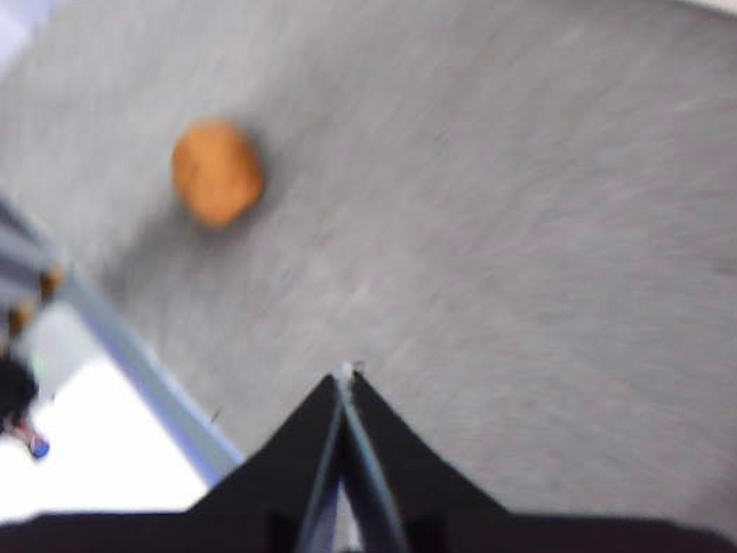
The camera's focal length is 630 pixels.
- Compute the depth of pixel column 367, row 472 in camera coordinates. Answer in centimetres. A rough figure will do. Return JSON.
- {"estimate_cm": 9}
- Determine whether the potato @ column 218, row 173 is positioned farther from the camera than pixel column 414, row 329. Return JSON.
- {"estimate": true}
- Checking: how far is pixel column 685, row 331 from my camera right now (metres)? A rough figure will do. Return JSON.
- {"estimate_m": 0.33}
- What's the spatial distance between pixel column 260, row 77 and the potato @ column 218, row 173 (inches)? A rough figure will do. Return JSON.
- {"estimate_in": 5}
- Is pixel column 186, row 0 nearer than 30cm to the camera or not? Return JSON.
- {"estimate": false}
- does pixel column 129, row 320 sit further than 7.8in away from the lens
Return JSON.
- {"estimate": true}
